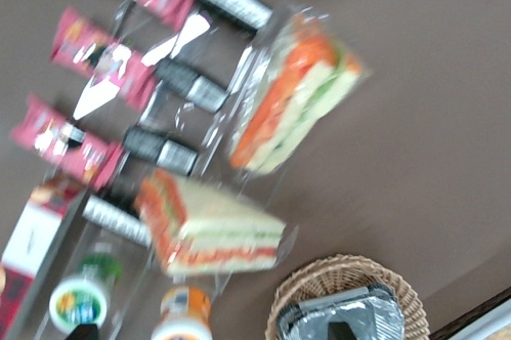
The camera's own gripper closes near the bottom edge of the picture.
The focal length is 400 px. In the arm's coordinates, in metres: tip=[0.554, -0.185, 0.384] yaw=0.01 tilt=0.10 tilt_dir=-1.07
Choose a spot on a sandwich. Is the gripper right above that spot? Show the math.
Sandwich: at (207, 231)
Going straight down, the gripper lands at: (220, 211)
Error right in the picture ≈ -0.010 m
Error up in the picture ≈ -0.008 m
Picture right, in the arm's axes = (cos(yaw), sin(yaw)) = (cos(0.01), sin(0.01)) = (1.000, 0.010)
Picture up, in the arm's axes = (-sin(yaw), cos(yaw)) = (-0.010, 1.000)
Move = error right × picture right + error up × picture up = -0.010 × (1.000, 0.010) + (-0.008) × (-0.010, 1.000) = (-0.010, -0.008) m
Target = tip + move = (0.554, -0.185) + (-0.010, -0.008) = (0.544, -0.193) m
Length of the move = √((-0.010)² + (-0.008)²) = 0.013 m
Lined up (within 0.02 m)? 0.013 < 0.02, so yes
